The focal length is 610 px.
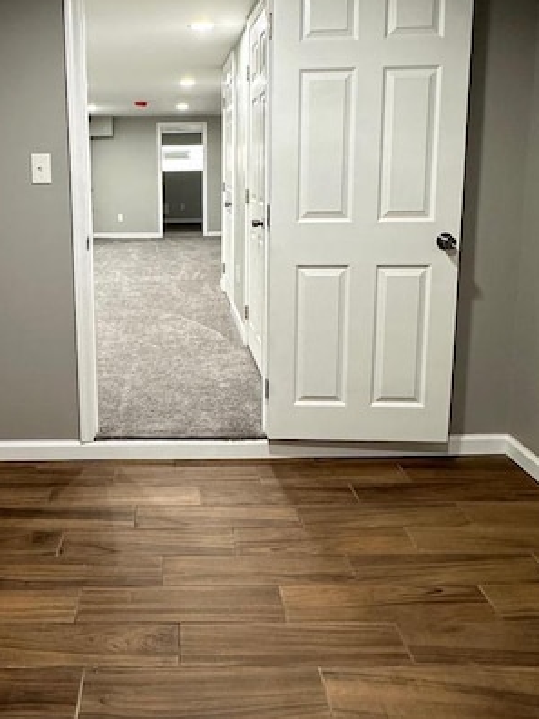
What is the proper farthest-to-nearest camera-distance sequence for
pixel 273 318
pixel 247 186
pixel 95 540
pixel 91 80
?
pixel 91 80, pixel 247 186, pixel 273 318, pixel 95 540

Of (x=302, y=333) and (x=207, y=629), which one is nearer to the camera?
(x=207, y=629)

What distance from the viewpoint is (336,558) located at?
225 centimetres

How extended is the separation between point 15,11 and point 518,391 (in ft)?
8.83

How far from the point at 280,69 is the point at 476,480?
6.16 ft

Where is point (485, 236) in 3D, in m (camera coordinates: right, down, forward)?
(0.89, -0.56, 2.75)

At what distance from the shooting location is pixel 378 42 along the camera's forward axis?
7.65ft

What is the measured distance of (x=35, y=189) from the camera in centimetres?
236

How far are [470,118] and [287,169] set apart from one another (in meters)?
0.80

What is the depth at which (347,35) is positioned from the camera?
2310 mm

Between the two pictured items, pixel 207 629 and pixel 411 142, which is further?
pixel 411 142

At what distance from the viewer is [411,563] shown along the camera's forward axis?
2.27 meters

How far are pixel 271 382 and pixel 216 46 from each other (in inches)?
120

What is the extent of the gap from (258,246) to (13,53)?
6.09ft

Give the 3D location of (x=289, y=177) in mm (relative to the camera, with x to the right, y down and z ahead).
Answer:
(70, -770, 2470)

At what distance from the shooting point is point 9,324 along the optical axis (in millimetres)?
2519

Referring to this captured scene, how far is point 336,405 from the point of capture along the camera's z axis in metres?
2.81

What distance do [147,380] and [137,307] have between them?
76.7 inches

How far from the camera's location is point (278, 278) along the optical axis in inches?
103

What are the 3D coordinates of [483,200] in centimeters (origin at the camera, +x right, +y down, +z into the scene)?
(88, -70, 270)

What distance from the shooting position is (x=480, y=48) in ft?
8.23

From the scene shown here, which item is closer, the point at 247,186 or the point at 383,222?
the point at 383,222

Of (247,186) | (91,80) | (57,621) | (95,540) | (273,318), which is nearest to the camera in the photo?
(57,621)
